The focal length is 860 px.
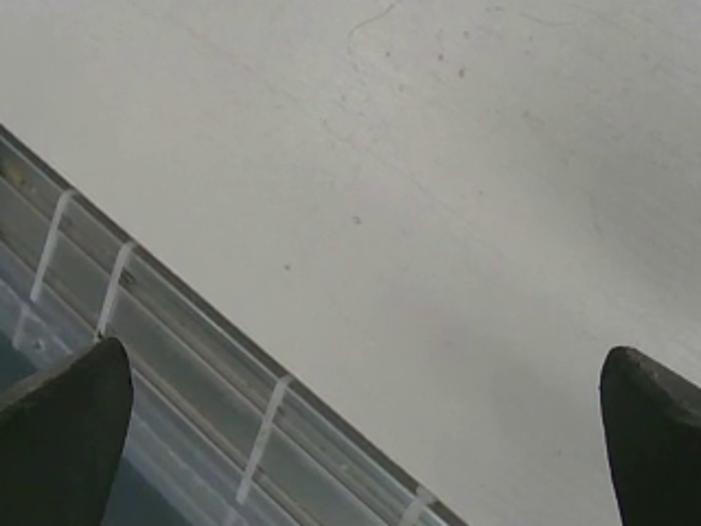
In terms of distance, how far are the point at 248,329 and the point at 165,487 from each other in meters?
0.10

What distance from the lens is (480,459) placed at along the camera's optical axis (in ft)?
0.97

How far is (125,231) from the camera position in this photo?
1.258 feet

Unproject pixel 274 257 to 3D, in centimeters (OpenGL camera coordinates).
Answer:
(-2.9, 0.2, -33.6)

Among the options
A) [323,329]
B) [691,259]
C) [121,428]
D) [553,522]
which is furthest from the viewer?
[323,329]

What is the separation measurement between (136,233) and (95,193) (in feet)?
0.10

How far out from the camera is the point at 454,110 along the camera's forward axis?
0.931 ft

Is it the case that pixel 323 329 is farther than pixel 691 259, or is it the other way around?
pixel 323 329

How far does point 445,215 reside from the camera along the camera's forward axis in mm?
290

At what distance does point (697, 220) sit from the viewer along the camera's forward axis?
0.24 m

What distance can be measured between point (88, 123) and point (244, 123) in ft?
0.30

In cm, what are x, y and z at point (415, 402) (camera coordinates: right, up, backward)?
(2.3, -5.0, -30.7)

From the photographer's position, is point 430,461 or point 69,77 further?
point 69,77

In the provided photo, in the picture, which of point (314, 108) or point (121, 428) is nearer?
point (121, 428)

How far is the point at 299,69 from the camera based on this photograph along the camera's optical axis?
1.044ft

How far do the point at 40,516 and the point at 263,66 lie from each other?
0.780ft

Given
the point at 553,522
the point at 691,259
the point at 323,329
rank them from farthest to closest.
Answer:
1. the point at 323,329
2. the point at 553,522
3. the point at 691,259

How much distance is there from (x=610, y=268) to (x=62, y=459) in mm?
184

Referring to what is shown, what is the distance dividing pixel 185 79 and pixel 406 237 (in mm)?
120

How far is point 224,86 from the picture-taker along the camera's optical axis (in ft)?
1.11

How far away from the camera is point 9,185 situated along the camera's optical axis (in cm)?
43.1

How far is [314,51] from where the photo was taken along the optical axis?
31.3 cm

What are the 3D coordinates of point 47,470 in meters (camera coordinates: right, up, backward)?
(-0.041, -0.028, -0.118)
